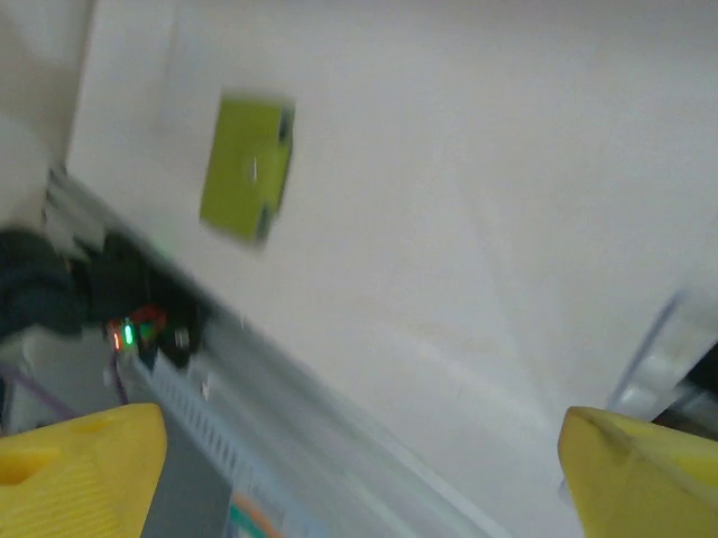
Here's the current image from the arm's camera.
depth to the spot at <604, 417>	3.3 inches.
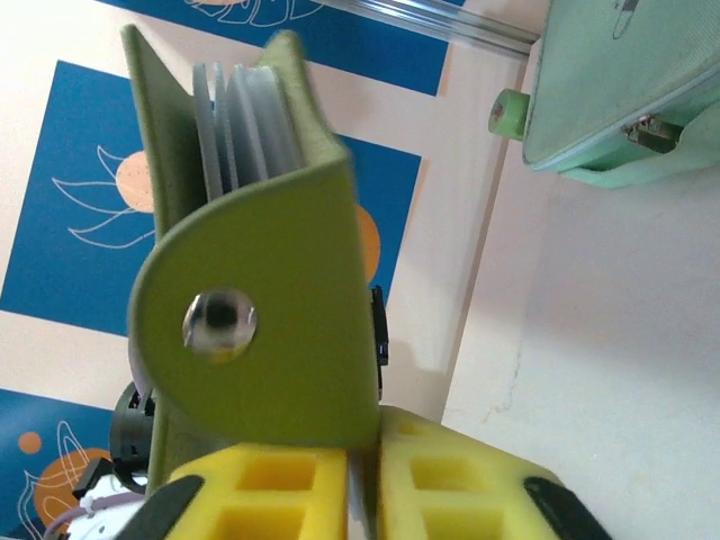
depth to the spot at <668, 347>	12.7 inches.
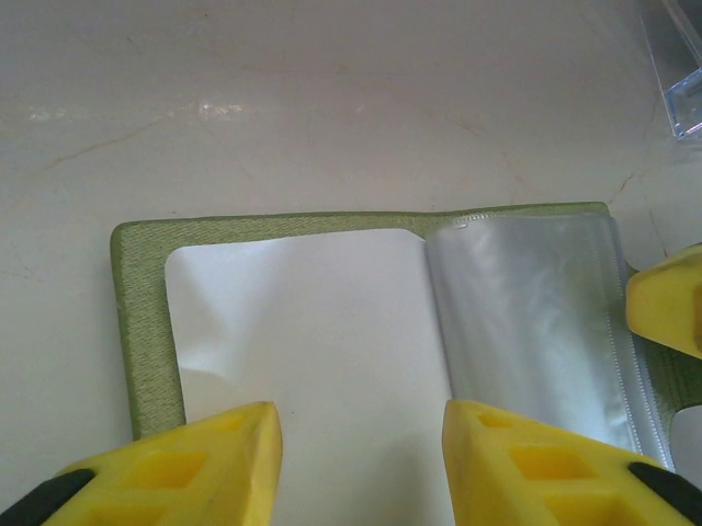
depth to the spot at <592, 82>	6.9 inches.
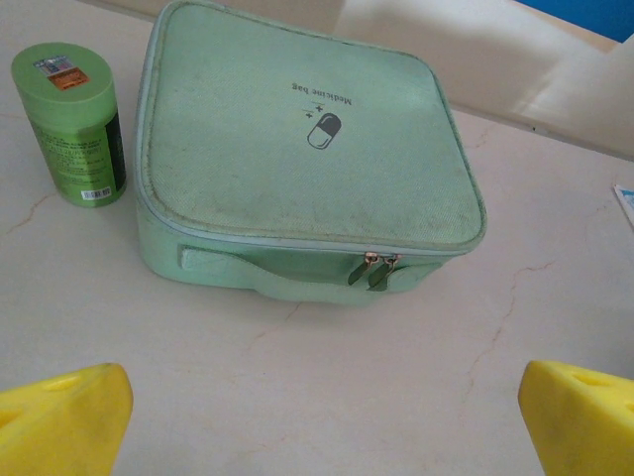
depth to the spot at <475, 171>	18.6 inches.
